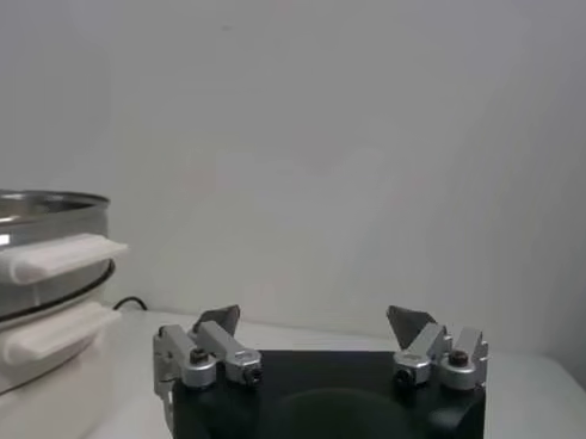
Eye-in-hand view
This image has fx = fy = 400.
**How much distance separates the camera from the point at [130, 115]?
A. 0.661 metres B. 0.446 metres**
A

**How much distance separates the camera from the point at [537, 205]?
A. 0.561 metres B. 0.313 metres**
A

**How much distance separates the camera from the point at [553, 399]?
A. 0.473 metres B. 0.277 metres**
A

